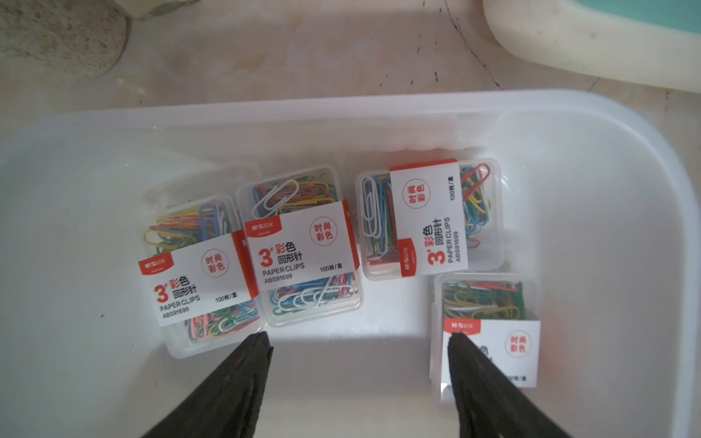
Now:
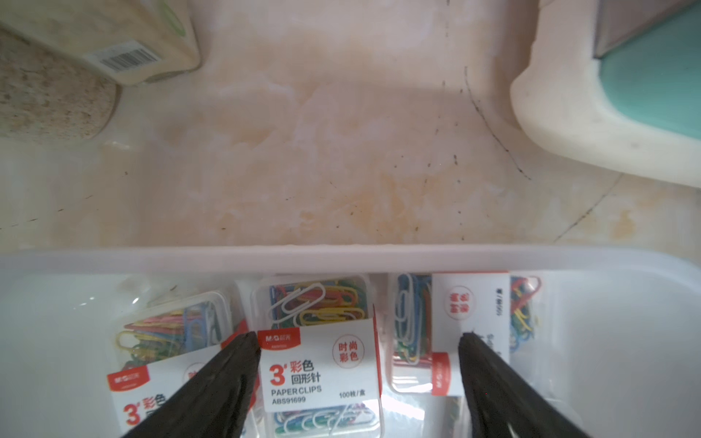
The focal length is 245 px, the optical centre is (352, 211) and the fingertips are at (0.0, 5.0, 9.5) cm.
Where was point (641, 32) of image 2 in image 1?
out of view
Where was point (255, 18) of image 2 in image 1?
out of view
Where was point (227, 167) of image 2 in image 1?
[227, 92]
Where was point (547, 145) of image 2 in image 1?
[519, 51]
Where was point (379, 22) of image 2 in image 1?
out of view
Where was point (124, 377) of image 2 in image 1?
[152, 263]
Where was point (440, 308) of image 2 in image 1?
[400, 200]
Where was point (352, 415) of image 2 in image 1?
[334, 290]
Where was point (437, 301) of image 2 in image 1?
[397, 195]
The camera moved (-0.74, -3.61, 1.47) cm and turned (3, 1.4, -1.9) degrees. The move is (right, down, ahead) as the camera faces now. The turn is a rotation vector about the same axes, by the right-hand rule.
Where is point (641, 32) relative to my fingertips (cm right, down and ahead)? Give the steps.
Same point in image 1: out of view, so can't triangulate
Depth ~ 7.8 cm
Right of the camera ~ 9.3 cm
Down from the camera ~ -5.4 cm
From the fingertips = (right, down, depth) - fingertips = (9.3, -5.4, 7.8) - (0.0, 5.0, 9.5) = (9.3, -10.4, -1.7) cm
Would the fingertips close on that exact spot? no
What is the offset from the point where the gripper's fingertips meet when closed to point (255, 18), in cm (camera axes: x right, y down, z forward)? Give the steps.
Same point in image 1: out of view, so can't triangulate
Depth ~ 11.8 cm
Right of the camera ~ -4.7 cm
Down from the camera ~ -8.7 cm
From the fingertips = (right, down, depth) - fingertips = (-4.7, -8.7, 11.8) - (0.0, 5.0, 9.5) = (-4.7, -13.7, 2.3) cm
Would the fingertips close on that exact spot? no
